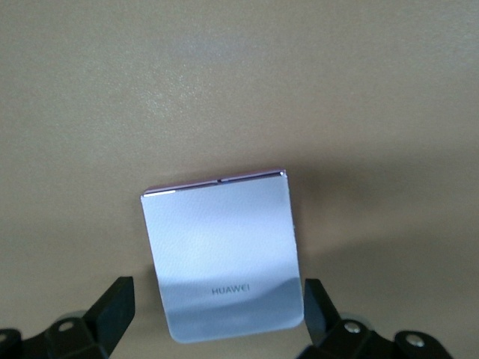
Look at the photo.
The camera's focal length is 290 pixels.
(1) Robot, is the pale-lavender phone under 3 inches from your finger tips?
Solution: Yes
